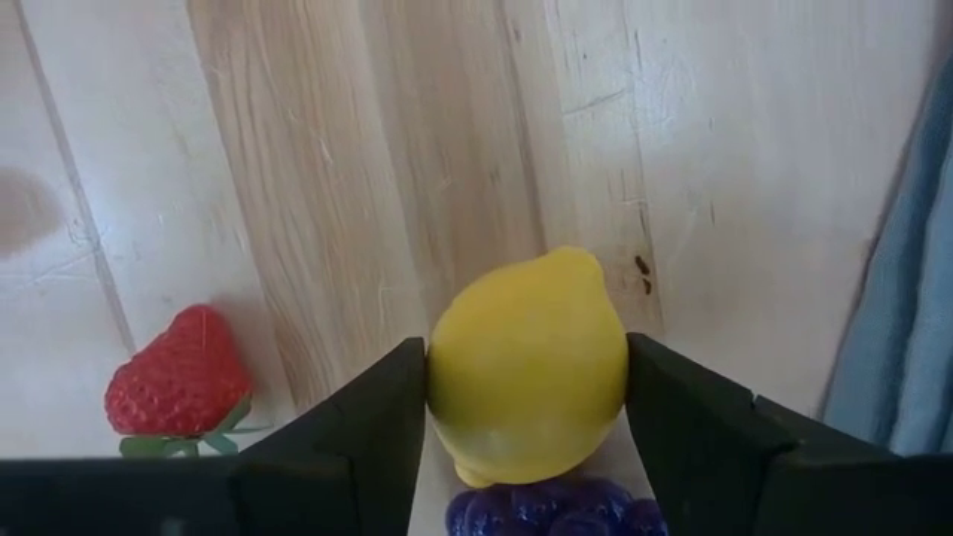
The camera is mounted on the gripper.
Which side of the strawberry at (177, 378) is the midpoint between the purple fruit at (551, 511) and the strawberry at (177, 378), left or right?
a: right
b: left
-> a
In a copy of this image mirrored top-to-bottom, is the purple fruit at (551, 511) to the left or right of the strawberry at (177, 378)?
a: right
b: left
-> a
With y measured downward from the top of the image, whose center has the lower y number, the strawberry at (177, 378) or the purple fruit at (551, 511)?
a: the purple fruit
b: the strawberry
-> b
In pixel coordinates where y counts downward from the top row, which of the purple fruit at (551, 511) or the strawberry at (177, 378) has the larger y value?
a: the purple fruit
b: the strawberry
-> a
